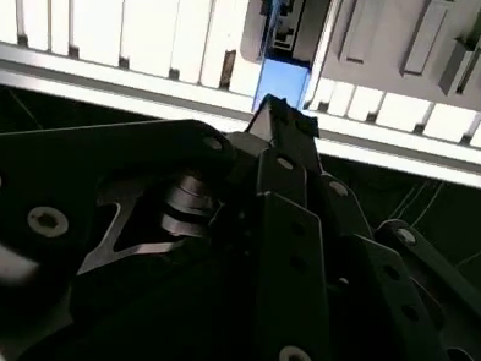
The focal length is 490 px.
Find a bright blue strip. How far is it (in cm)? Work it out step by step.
Pixel: (284, 80)
Endpoints: (259, 83), (304, 93)
Apparent span = √((304 - 259)² + (93 - 83)²) = 46 px
Physical span ≈ 2.0 cm
Depth = focal length × physical span / apparent span = 490 × 2.0 / 46 = 21.3 cm
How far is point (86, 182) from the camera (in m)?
0.083
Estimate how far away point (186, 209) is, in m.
0.111
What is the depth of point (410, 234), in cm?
12.1
